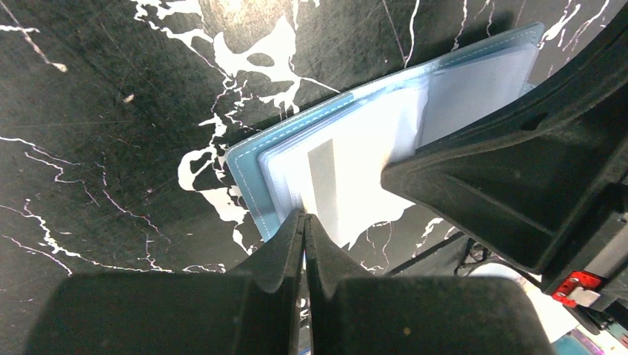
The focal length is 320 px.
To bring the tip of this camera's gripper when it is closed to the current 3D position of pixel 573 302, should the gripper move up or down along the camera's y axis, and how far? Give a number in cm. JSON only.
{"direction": "down", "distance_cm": 2.8}

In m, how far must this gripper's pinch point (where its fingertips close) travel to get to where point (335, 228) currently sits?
0.030

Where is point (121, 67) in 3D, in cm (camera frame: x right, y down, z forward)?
(-5.3, -3.2, 9.0)

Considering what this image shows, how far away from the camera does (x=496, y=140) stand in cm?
11.7

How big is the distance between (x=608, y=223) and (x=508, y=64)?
0.089 meters

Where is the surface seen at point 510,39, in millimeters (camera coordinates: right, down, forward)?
(97, -68, 152)

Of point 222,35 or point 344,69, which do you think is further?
point 344,69

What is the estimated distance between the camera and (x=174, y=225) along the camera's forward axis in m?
0.139

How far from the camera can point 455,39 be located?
0.142 metres

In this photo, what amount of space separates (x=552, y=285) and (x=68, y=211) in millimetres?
179

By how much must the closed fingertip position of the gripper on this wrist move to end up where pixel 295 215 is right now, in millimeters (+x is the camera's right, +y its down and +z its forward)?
(-3, -3, -13)

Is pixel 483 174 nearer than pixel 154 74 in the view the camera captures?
No

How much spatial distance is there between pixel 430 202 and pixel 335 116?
68mm

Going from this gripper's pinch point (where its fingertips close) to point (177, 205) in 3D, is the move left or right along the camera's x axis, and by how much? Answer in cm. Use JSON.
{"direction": "left", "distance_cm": 5.2}

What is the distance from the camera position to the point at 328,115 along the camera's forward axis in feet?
0.429

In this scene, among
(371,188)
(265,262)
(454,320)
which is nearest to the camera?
(454,320)

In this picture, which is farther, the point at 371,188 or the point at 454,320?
the point at 371,188

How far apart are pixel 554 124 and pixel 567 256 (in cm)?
4.8

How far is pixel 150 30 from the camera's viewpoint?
87 millimetres

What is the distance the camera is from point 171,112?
105 mm

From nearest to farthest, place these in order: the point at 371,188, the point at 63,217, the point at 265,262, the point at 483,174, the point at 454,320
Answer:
the point at 454,320 → the point at 265,262 → the point at 63,217 → the point at 483,174 → the point at 371,188

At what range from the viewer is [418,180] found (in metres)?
0.156

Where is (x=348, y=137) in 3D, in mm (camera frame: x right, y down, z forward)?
(17, -18, 138)

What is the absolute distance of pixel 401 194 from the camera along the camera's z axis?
167 millimetres

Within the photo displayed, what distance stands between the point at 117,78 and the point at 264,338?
85 mm

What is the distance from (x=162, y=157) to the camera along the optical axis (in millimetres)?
115

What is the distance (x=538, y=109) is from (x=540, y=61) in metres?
0.103
